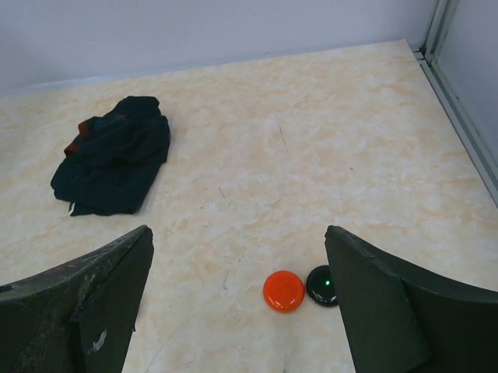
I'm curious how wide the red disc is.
0.047 m
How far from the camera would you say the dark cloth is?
0.496 m
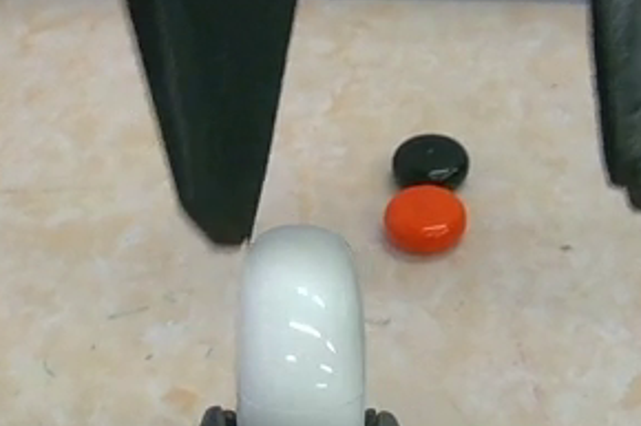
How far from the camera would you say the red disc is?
0.507 m
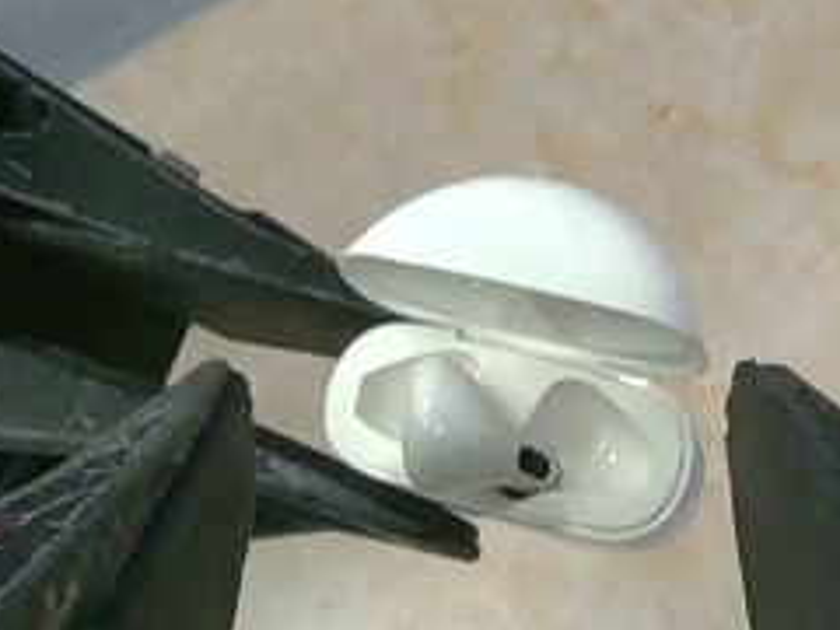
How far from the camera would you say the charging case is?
0.158 m
